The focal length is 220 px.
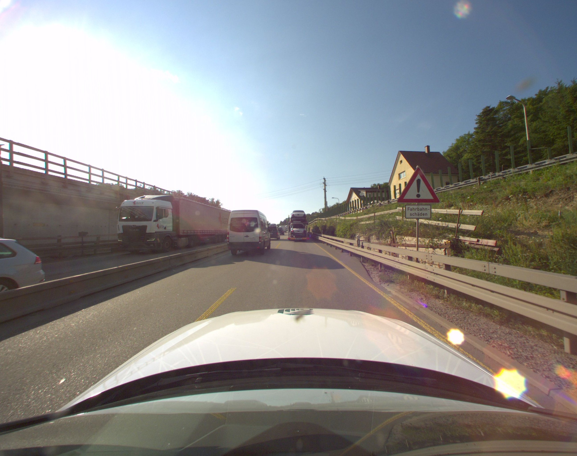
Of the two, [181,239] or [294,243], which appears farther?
[294,243]

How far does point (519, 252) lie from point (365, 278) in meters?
3.79

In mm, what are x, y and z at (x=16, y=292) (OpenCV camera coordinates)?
(-4854, 1148, 3798)

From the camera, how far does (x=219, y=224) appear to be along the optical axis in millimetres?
25202

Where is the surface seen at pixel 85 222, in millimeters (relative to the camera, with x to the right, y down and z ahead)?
(-16029, -320, 16718)

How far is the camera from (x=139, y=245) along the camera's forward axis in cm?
1377

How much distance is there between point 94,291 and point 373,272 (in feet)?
26.3

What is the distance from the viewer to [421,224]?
9640mm

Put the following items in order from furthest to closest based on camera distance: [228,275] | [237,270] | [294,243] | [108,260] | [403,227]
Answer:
[294,243] → [108,260] → [403,227] → [237,270] → [228,275]

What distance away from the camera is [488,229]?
23.3 feet

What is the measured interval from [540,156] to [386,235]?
3309 cm

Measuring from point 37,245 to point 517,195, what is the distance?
55.0ft

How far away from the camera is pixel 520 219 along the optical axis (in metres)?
7.10

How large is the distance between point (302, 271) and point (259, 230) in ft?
15.1

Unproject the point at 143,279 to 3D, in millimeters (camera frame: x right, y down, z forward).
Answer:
(-4655, 1638, 6748)

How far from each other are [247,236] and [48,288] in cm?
753

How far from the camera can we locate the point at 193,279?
6.65 meters

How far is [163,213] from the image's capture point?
14.1m

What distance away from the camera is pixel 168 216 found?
49.6 ft

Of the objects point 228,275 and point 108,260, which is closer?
point 228,275

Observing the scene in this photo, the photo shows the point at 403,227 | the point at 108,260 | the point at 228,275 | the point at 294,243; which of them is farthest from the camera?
the point at 294,243

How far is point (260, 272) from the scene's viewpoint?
24.8 feet

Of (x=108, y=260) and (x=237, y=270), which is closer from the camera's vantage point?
(x=237, y=270)
